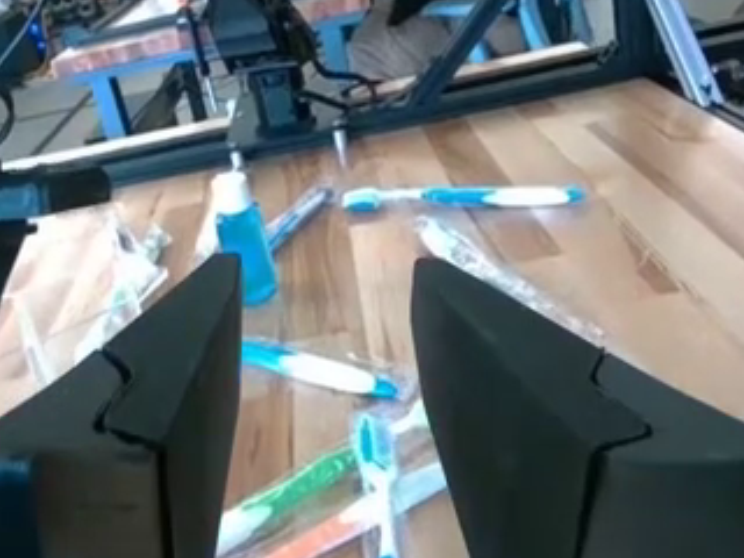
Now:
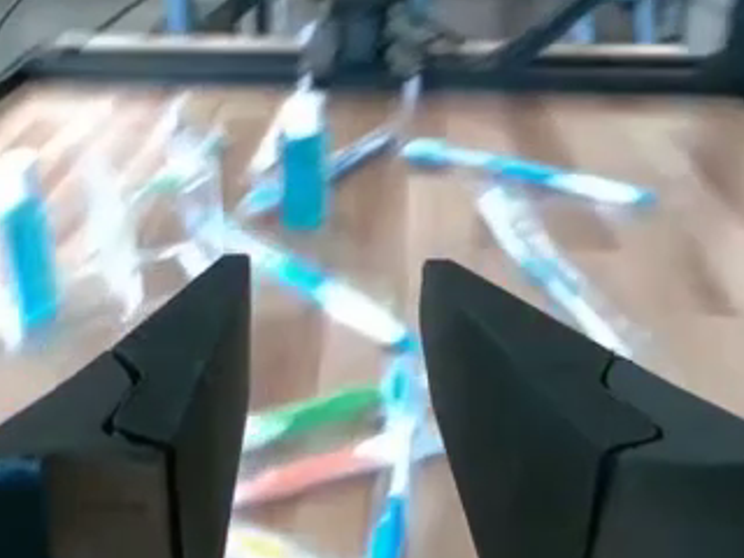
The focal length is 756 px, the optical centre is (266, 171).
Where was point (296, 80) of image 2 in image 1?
[229, 158]
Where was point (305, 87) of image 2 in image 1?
[238, 163]
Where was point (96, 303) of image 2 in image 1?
hidden
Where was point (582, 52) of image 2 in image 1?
[489, 69]
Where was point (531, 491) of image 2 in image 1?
on the gripper
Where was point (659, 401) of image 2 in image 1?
on the gripper
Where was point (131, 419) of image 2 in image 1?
on the gripper
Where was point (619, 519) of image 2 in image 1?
on the gripper
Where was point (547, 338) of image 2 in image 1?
on the gripper
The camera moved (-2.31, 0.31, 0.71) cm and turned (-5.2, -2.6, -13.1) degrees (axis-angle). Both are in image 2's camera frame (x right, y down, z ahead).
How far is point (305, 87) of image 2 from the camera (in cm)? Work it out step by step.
In image 1: (238, 163)
Lens distortion: small
Corrected for the turn = (238, 163) rotated by (5.2, 2.6, 13.1) degrees = (282, 92)
Disparity in x = 282 - 305 = -23 px
Pixels from centre = 282 - 266 = 16 px
Depth = (focal length * move right - pixels from centre * move ahead) / disparity = (756 * (-2.31) - 16 * 0.71) / (-23) = (-1746.36 - 11.36) / (-23) = -1757.72 / (-23) = 76.4 cm
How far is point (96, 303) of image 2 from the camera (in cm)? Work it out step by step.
In image 1: hidden, so can't triangulate
Depth ≈ 43.9 cm
